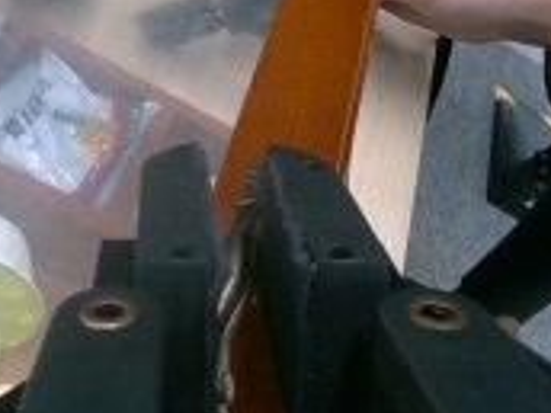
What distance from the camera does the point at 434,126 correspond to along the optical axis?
1583 millimetres

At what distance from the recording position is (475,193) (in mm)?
1546

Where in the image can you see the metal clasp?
(232,289)

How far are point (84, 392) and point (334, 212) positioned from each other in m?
0.041

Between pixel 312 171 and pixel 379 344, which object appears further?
pixel 312 171

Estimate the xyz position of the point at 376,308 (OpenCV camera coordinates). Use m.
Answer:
(0.011, 0.011, 0.080)

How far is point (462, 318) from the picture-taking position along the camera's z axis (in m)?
0.076

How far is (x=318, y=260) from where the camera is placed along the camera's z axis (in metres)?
0.079

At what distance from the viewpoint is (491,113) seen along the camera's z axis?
1.710m

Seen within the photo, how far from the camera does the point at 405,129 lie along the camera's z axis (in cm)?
42.6

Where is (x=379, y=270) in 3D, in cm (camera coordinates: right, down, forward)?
(1.1, 0.7, 8.0)

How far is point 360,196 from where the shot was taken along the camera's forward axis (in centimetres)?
38.4

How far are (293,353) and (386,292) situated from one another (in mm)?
14

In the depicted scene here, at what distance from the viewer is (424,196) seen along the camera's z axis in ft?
4.801

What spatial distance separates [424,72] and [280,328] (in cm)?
39.6

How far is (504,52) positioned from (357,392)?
6.262 feet
